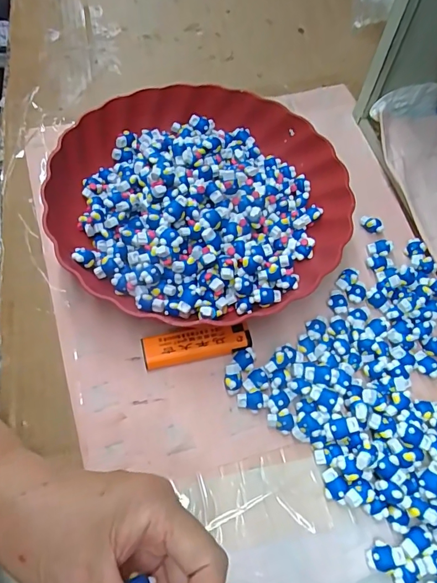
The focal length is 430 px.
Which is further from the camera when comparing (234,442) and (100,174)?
(100,174)

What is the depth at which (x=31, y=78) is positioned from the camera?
482 millimetres

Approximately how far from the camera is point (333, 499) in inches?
10.88

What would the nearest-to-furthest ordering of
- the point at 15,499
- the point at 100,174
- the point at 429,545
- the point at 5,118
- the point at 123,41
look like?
the point at 15,499 < the point at 429,545 < the point at 100,174 < the point at 5,118 < the point at 123,41

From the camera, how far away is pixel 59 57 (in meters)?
0.52

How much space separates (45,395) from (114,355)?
54mm

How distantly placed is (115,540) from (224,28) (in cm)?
60.8

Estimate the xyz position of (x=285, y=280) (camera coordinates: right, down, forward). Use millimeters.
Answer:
(52, -9, 336)

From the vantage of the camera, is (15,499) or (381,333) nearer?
(15,499)

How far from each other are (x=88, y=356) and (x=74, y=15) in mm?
466

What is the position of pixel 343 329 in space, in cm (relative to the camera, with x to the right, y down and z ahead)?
(9.7, 3.0, 33.1)

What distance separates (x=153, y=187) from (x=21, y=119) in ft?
0.67

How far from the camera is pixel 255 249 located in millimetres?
337

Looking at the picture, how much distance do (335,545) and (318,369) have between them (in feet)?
0.36

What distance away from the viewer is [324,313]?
1.127ft

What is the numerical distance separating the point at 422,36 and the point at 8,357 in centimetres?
45.4

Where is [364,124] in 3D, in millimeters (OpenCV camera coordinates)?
(159, -182, 465)

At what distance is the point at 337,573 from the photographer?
10.23 inches

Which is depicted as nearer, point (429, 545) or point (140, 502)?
point (140, 502)

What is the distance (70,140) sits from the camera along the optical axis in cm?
36.9

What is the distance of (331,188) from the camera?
37.3cm

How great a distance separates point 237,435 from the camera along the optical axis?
296 millimetres

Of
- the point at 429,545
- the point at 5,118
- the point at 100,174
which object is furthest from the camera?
the point at 5,118
